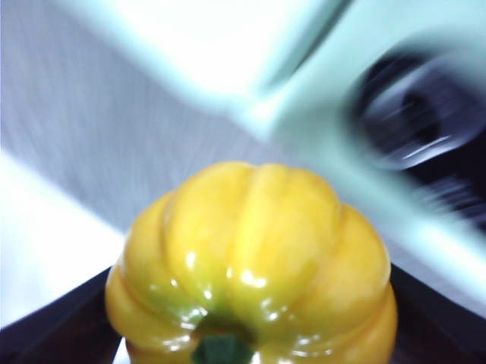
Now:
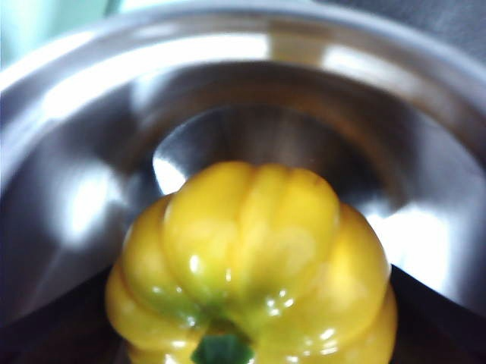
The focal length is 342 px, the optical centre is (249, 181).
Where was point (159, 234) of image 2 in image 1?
moved
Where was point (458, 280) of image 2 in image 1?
out of view
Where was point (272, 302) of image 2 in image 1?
moved
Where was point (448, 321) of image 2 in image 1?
on the gripper
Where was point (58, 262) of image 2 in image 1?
out of view
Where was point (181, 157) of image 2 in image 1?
out of view
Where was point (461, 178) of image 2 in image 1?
out of view
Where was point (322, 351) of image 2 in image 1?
moved
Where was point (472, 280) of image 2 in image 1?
out of view
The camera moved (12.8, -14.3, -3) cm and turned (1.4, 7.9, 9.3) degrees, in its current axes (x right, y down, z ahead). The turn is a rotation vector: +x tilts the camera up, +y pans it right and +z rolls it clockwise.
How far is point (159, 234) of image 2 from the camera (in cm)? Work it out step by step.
Same point in image 1: it moved, so can't triangulate
Estimated depth ≈ 8.6 cm
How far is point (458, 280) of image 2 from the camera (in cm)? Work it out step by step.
Same point in image 1: out of view, so can't triangulate
Estimated depth ≈ 12.4 cm
